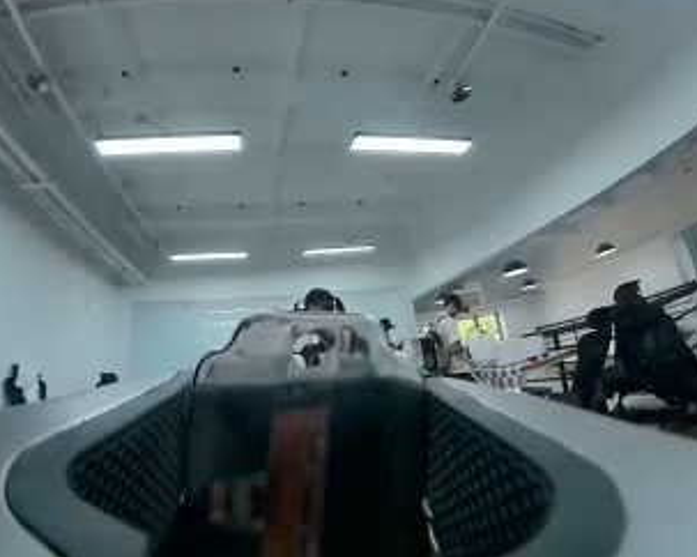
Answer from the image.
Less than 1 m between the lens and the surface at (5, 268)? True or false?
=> False.
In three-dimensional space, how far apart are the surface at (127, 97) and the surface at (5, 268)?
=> 2.13 m.
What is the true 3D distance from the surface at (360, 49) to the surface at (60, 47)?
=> 2.69 m.
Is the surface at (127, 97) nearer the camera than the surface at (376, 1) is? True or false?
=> False.
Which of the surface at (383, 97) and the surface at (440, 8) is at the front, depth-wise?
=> The surface at (440, 8).
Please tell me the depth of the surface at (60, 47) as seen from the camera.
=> 1.84 m.
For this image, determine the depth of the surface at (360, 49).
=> 2.66 m.
